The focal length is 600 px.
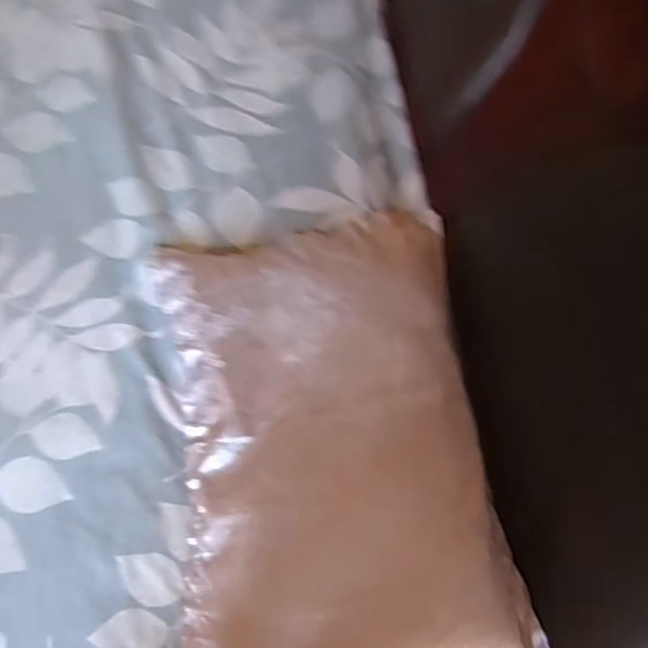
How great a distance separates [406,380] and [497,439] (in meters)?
0.168

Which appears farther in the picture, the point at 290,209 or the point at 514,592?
the point at 290,209

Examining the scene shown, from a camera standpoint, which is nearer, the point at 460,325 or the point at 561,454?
the point at 561,454

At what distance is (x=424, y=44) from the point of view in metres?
1.160

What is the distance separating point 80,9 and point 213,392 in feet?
2.641

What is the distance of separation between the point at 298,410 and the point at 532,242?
39.6cm

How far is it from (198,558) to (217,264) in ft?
1.400

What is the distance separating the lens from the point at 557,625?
74.4 cm

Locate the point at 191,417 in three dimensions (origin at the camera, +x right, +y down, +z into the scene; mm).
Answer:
(-191, 138, 848)

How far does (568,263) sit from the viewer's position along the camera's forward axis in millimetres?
810

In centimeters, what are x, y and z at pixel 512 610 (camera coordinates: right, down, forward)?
(25.1, 38.1, 75.1)

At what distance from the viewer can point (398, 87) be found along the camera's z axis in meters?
1.186

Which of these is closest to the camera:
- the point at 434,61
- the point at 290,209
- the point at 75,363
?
the point at 75,363

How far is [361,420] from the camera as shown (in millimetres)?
835

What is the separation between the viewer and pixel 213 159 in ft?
3.518

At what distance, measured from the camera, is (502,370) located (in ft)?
2.919

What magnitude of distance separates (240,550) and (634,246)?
0.606m

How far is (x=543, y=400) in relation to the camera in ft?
2.653

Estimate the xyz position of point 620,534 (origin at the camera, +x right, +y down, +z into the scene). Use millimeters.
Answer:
(342, 245, 672)

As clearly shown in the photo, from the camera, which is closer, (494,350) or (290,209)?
(494,350)

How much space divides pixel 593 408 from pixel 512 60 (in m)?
0.568

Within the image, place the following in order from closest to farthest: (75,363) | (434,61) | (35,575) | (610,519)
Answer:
(610,519) < (35,575) < (75,363) < (434,61)

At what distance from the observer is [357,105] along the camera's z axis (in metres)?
1.133
